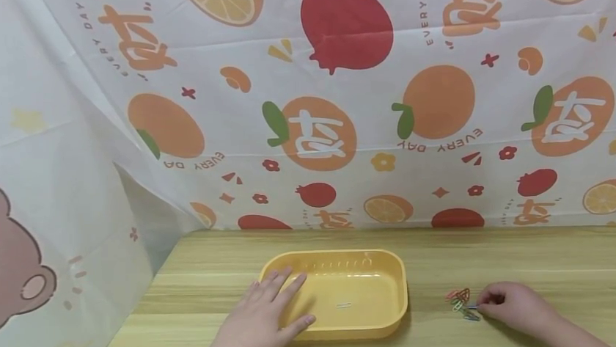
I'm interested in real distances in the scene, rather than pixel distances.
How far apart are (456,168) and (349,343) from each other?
0.37m

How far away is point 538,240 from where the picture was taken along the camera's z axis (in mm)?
632

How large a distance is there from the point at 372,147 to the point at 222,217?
382 millimetres

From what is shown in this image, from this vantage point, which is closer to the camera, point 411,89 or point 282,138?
point 411,89

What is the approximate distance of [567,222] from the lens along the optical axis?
2.098ft

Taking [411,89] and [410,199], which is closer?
[411,89]

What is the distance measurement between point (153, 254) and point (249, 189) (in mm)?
269

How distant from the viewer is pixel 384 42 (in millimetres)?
452

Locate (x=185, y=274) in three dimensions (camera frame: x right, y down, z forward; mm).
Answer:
(-229, 214, 715)

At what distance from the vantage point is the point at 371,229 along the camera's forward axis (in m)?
0.74

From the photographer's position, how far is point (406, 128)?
536mm

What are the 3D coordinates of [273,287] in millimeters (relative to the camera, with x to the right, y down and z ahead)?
(-52, 194, 547)

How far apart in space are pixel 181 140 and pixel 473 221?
57.8cm

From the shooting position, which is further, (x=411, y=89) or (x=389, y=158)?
(x=389, y=158)

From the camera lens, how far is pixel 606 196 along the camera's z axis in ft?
1.93

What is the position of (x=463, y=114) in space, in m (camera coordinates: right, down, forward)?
(0.239, -0.102, 0.507)

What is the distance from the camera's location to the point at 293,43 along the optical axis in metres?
0.48

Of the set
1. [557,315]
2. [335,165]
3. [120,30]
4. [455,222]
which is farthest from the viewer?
[455,222]

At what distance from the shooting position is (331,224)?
0.75 m

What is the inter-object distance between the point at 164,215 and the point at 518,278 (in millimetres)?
703

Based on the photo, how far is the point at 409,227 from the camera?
730mm

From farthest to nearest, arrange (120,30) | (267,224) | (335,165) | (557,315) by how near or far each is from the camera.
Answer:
(267,224) → (335,165) → (120,30) → (557,315)

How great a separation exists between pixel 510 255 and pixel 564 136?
275mm
